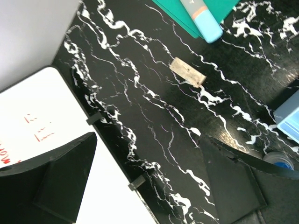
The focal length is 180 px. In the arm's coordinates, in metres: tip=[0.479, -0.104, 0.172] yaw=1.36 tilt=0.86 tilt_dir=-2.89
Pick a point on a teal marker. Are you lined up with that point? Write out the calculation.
Teal marker: at (202, 16)
Spot straight below the gripper: (194, 115)
Error right in the image ~ 0.012 m
Error up in the image ~ 0.139 m
Image right, in the arm's axes = (cos(yaw), sin(yaw)) = (cos(1.36), sin(1.36)) = (0.209, 0.978)
Image up, in the arm's axes = (-sin(yaw), cos(yaw)) = (-0.978, 0.209)
Move = error right * image right + error up * image up = 0.012 * (0.209, 0.978) + 0.139 * (-0.978, 0.209) = (-0.133, 0.041) m
Target = tip + move = (0.479, -0.104) + (-0.133, 0.041) = (0.346, -0.063) m
Distance to move = sqrt((-0.133)**2 + 0.041**2) = 0.139 m
Lined up (within 0.02 m)? 0.139 >= 0.02, so no
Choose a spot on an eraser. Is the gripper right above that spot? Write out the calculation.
Eraser: at (188, 71)
Spot straight below the gripper: (194, 115)
Error right in the image ~ -0.009 m
Error up in the image ~ 0.068 m
Image right, in the arm's axes = (cos(yaw), sin(yaw)) = (cos(1.36), sin(1.36)) = (0.209, 0.978)
Image up, in the arm's axes = (-sin(yaw), cos(yaw)) = (-0.978, 0.209)
Move = error right * image right + error up * image up = -0.009 * (0.209, 0.978) + 0.068 * (-0.978, 0.209) = (-0.068, 0.005) m
Target = tip + move = (0.479, -0.104) + (-0.068, 0.005) = (0.411, -0.099) m
Distance to move = sqrt((-0.068)**2 + 0.005**2) = 0.068 m
Lined up (within 0.02 m)? 0.068 >= 0.02, so no
